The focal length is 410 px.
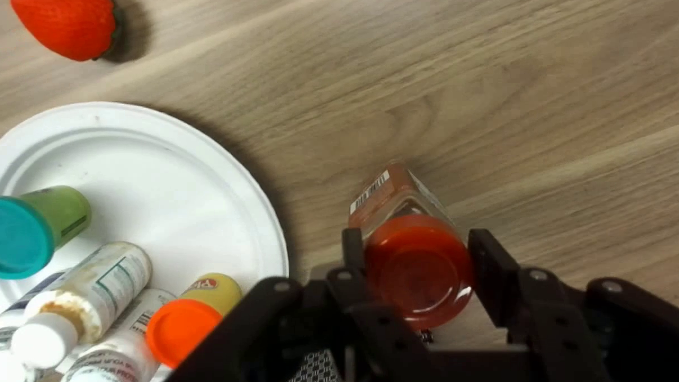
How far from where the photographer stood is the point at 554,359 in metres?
0.083

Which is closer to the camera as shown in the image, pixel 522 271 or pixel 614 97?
pixel 522 271

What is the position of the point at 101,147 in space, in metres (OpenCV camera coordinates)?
(-0.158, -0.029, 0.276)

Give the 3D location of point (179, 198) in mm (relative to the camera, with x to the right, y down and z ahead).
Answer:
(-111, 5, 288)

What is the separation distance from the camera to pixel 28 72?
0.872 feet

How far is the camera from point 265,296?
112mm

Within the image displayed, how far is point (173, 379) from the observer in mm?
84

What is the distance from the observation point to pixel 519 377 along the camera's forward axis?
0.087 m

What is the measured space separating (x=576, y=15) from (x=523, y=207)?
12.3cm

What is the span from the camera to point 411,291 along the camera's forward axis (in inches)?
6.24

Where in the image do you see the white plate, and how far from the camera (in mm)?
(153, 167), 281 mm

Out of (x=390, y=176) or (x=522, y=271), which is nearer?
(x=522, y=271)

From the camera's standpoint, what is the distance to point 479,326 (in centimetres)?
31.6

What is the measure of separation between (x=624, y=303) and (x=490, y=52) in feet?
0.614

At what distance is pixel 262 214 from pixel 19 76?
177 mm

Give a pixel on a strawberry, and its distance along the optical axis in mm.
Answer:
(70, 23), 218 mm

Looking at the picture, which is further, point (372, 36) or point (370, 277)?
point (372, 36)

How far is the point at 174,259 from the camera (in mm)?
303

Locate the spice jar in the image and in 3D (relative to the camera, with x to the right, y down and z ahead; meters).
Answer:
[392,196], at (0.024, 0.002, 0.189)

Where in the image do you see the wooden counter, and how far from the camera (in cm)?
(486, 105), 26.5 cm
